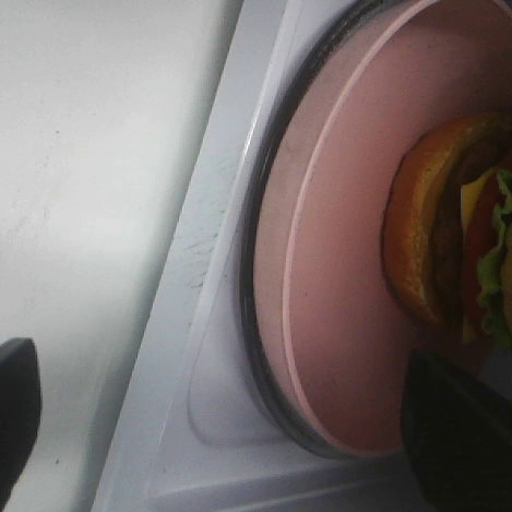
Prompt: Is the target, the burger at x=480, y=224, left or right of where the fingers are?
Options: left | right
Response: right

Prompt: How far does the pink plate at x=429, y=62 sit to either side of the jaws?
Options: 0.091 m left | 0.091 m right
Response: 0.091 m right

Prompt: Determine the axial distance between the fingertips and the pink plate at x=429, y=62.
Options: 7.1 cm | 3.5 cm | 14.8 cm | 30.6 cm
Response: 14.8 cm

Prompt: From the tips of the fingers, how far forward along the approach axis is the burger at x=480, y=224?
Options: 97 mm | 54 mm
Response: 97 mm

